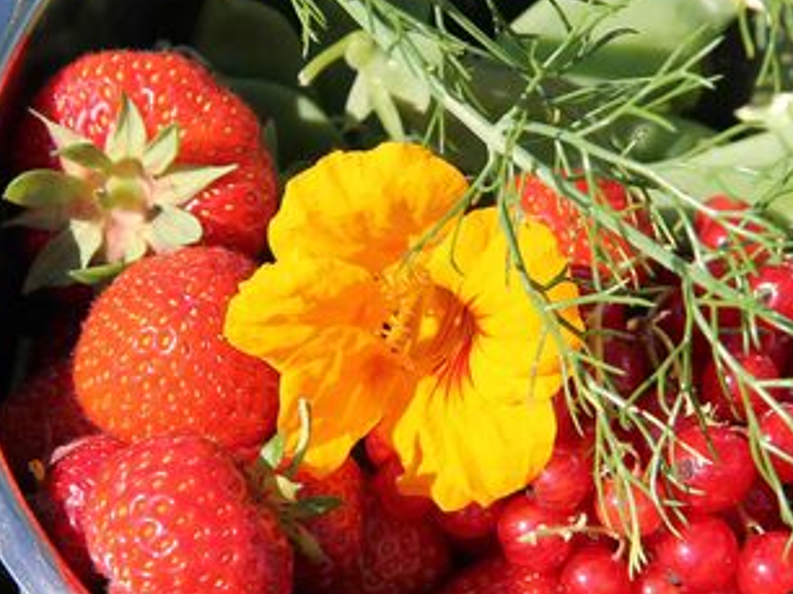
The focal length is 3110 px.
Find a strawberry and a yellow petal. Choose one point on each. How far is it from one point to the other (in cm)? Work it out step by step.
Strawberry: pixel (138, 164), depth ≈ 45.2 cm
Yellow petal: pixel (366, 206), depth ≈ 42.5 cm
Difference across the image ≈ 3.3 cm
Depth difference = 45.2 - 42.5 = 2.7 cm
Straight-line distance = √(difference across the image² + depth difference²) = √(3.3² + 2.7²) = 4.3 cm
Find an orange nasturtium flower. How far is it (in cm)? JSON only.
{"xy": [410, 325], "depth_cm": 43.5}
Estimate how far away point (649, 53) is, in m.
0.489
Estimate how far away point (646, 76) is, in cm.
47.3
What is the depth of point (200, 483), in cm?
41.7
